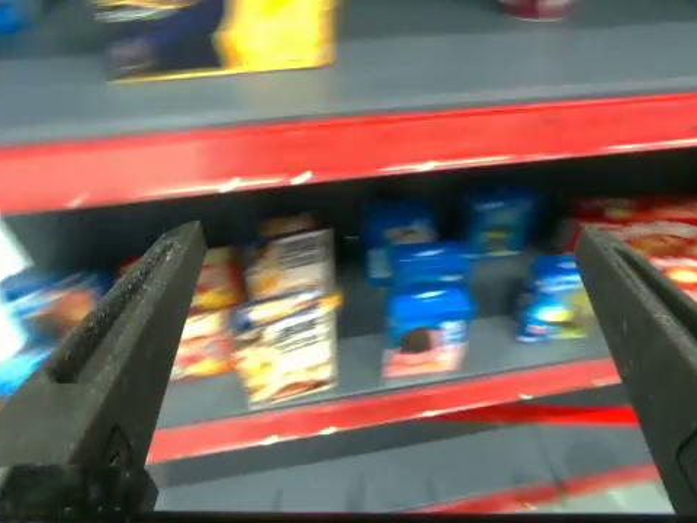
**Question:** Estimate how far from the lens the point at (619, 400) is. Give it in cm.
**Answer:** ~99.6 centimeters

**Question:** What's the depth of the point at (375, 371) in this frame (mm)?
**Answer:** ~620 millimeters

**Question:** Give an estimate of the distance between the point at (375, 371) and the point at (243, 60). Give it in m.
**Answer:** ~0.412 meters

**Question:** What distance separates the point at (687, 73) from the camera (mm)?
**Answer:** ~357 millimeters

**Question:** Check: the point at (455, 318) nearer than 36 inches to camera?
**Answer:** Yes

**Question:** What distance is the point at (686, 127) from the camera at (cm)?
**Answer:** ~34.6 centimeters

